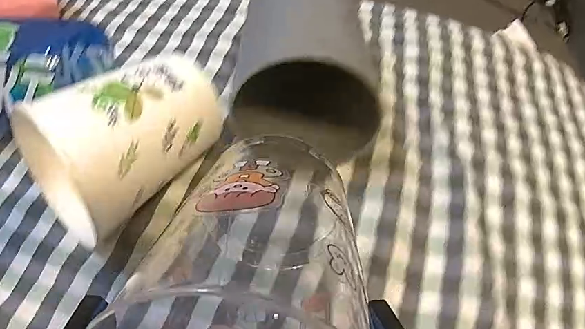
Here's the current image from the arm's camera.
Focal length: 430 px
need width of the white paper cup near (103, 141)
Approximately 55 millimeters.
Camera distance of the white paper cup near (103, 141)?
Approximately 153 millimeters.
